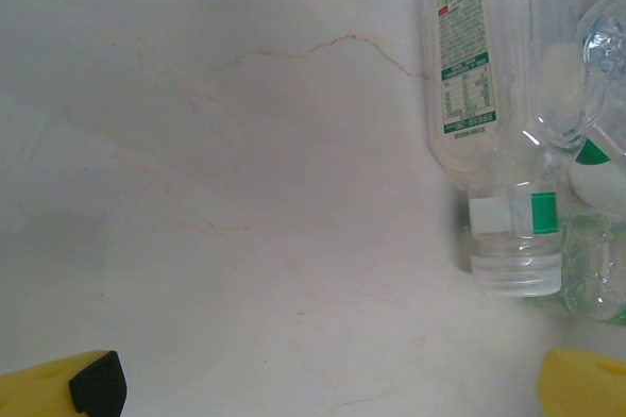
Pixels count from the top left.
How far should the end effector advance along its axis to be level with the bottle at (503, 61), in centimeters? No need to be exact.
12 cm.
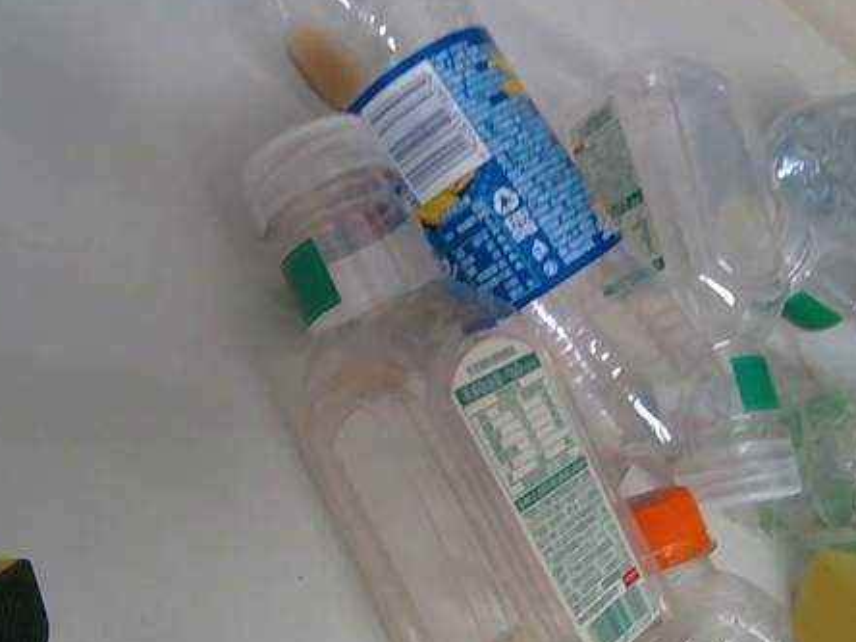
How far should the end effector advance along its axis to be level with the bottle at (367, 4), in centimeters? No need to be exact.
17 cm.
